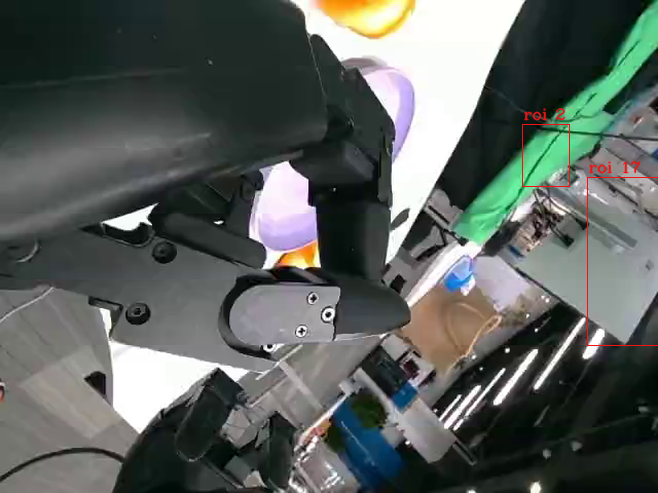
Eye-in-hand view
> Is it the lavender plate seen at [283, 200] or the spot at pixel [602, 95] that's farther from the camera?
spot at pixel [602, 95]
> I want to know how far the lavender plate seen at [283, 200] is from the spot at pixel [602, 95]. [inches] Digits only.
26.3
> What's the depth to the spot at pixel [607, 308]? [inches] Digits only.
46.0
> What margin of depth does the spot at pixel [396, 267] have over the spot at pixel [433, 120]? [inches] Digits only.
33.1
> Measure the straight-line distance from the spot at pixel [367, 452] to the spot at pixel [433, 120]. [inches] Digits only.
226.2
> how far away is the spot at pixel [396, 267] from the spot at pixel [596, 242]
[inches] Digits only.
25.8
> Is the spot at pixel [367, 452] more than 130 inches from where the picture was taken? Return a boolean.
True
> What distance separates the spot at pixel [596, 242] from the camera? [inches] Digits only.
51.6
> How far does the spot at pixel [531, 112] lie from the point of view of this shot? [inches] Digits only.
28.4
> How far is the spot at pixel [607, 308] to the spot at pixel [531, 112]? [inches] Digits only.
29.9
